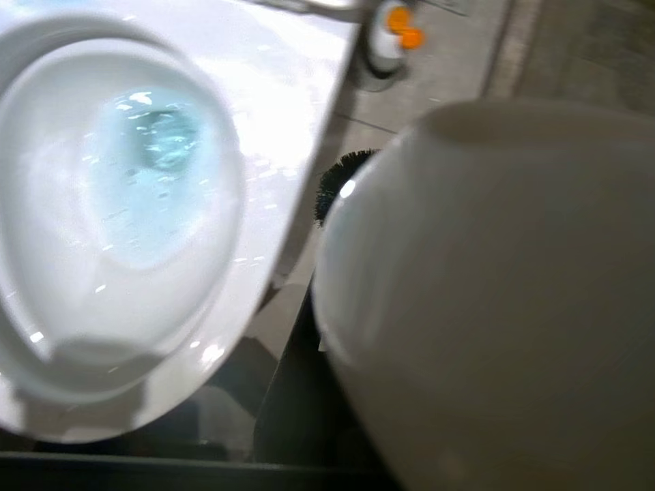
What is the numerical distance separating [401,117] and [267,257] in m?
0.494

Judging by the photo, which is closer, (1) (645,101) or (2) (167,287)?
(2) (167,287)

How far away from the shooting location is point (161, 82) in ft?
1.641

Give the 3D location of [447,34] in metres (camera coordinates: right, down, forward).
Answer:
(0.218, -0.383, 0.779)

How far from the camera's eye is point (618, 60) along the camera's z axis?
0.732m

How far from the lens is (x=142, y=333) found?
55.1cm

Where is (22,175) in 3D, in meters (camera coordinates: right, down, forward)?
(-0.343, -0.079, 0.505)

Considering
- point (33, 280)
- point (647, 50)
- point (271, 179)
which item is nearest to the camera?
point (271, 179)

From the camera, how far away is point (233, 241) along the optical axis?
0.450 meters

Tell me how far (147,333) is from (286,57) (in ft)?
1.209

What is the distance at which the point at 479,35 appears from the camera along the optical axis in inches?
30.49

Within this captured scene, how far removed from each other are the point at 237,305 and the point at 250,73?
0.719ft

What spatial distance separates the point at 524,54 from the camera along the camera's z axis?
2.387ft

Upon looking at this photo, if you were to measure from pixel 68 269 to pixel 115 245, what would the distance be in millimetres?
59

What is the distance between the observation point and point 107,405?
46.1cm

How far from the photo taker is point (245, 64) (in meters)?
0.392

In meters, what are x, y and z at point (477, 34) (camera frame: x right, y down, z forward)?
(0.273, -0.383, 0.775)

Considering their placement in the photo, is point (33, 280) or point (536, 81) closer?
point (33, 280)

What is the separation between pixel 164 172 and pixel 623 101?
2.556ft

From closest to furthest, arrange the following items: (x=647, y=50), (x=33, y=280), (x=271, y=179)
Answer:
(x=271, y=179), (x=33, y=280), (x=647, y=50)

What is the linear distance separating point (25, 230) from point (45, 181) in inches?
2.42

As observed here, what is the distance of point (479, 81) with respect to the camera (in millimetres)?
783

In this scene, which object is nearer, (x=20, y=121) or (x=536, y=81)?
(x=20, y=121)
